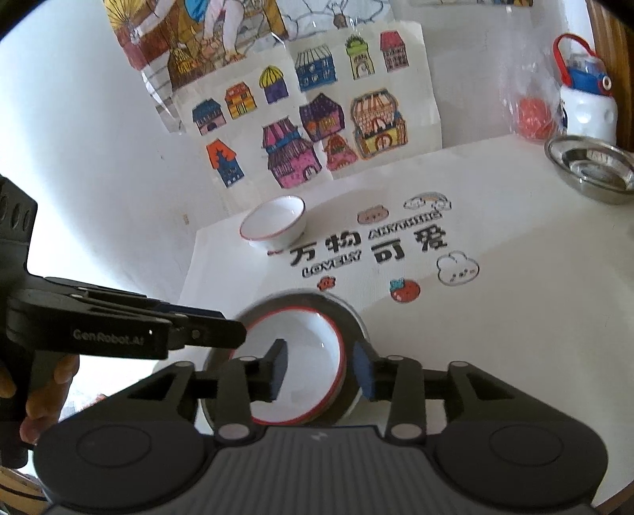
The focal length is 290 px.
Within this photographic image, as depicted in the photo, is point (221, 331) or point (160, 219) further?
point (160, 219)

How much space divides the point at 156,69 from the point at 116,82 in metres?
0.078

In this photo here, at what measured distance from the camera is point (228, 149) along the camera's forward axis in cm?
40.7

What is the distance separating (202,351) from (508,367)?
11.08 inches

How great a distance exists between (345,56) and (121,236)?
1.695ft

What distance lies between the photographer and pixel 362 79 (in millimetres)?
349

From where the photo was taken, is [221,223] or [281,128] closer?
[281,128]

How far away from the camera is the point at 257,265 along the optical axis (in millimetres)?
359

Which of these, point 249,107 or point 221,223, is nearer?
point 249,107

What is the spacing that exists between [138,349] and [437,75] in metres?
0.481

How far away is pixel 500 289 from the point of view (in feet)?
0.707

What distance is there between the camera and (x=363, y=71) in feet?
1.116

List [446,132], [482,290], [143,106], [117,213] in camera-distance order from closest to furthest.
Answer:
[482,290]
[143,106]
[446,132]
[117,213]

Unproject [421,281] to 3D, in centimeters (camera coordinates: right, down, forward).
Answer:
(9.1, 0.6, 25.4)

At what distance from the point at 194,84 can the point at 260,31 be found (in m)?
0.122

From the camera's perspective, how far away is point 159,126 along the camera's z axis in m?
0.363

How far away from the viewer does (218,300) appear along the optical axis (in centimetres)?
33.8

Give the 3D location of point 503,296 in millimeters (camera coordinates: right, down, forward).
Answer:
(153, 17, 210)

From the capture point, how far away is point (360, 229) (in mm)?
339

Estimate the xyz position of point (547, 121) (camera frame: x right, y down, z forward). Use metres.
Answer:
(0.355, -0.240, 0.307)

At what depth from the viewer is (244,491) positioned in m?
0.037

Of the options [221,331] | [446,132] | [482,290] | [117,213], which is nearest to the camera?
[221,331]

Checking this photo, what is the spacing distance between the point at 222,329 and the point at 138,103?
0.406m
